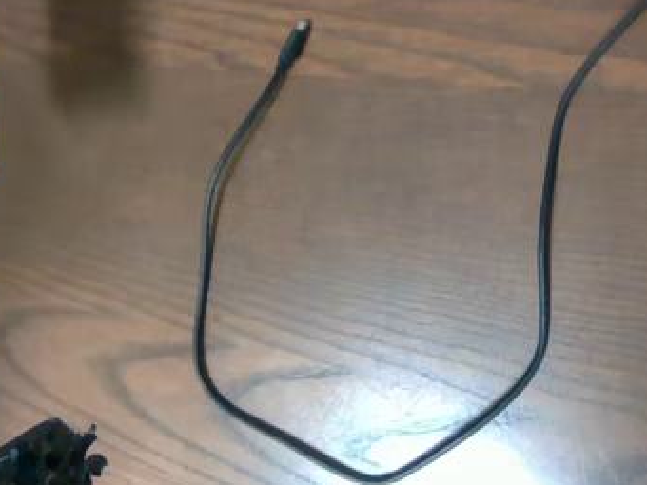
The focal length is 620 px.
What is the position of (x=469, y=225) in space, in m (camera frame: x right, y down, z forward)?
(0.084, -0.010, 0.349)

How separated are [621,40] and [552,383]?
188 millimetres

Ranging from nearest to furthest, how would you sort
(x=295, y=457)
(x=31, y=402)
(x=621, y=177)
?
(x=621, y=177) < (x=295, y=457) < (x=31, y=402)

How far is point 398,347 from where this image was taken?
1.194 feet

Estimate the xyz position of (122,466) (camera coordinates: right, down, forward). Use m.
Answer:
(-0.139, 0.157, 0.445)

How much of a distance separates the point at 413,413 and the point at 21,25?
0.42 metres

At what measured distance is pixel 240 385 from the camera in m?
0.41

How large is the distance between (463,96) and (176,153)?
0.657 feet

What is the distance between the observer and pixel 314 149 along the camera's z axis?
38.9cm

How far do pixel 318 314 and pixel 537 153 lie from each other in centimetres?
16.2

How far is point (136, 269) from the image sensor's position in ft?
1.45

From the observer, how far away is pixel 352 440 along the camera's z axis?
0.37 metres

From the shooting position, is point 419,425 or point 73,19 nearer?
point 419,425

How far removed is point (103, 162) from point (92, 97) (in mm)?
50

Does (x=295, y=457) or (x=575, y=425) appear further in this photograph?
(x=295, y=457)

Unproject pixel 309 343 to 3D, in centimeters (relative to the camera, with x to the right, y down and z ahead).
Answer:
(-0.8, 6.2, 38.8)

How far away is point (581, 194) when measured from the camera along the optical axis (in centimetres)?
32.4

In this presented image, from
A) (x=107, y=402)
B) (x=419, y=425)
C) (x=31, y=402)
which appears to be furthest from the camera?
(x=31, y=402)

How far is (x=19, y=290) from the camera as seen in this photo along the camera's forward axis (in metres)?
0.49

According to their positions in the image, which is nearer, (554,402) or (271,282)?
(554,402)

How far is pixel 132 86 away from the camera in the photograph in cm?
44.9

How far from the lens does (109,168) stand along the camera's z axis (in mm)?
455

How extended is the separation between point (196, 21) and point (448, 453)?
0.32 m
